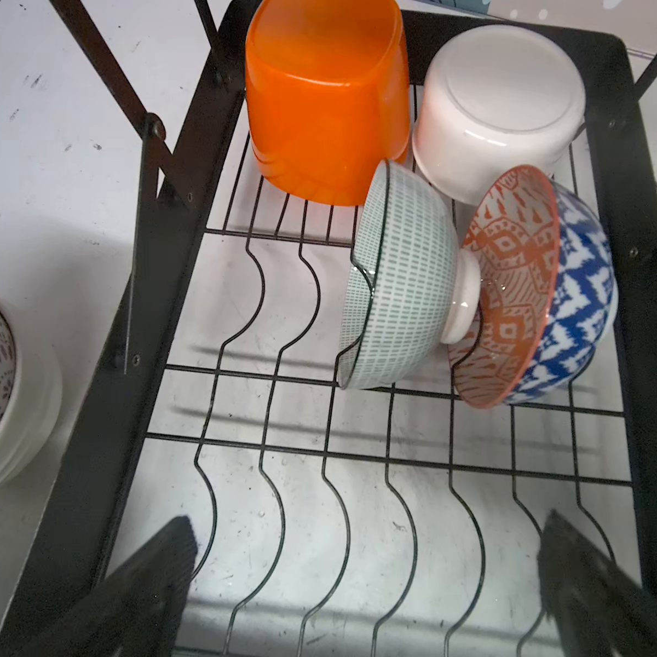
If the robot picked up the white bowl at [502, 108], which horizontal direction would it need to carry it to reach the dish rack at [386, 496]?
left
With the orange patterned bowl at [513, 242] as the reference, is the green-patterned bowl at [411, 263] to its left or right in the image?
left
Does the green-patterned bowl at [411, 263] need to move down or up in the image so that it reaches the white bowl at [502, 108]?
up
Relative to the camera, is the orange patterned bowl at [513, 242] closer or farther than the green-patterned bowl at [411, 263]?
farther
